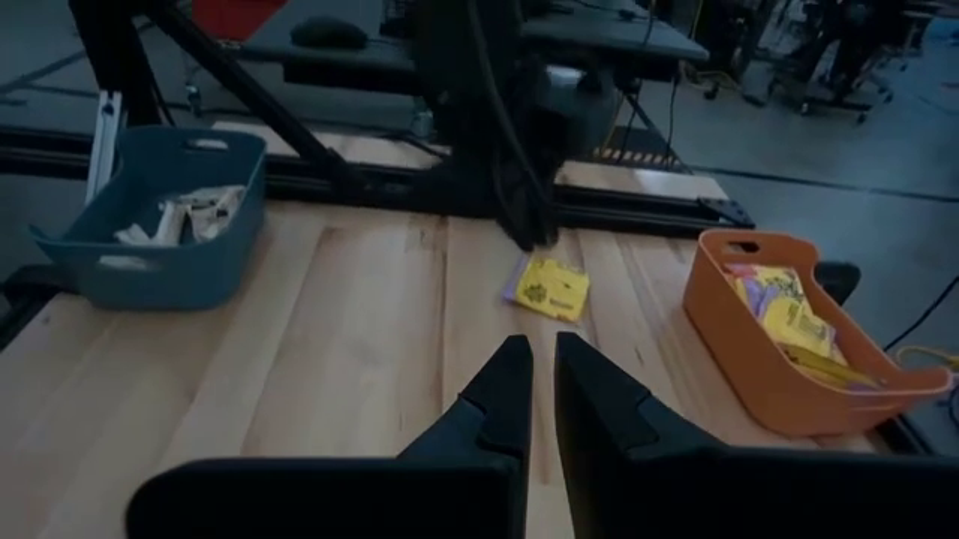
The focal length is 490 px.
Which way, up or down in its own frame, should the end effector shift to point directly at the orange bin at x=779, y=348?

Move down.

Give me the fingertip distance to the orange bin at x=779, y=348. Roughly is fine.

I estimate 0.34 m.

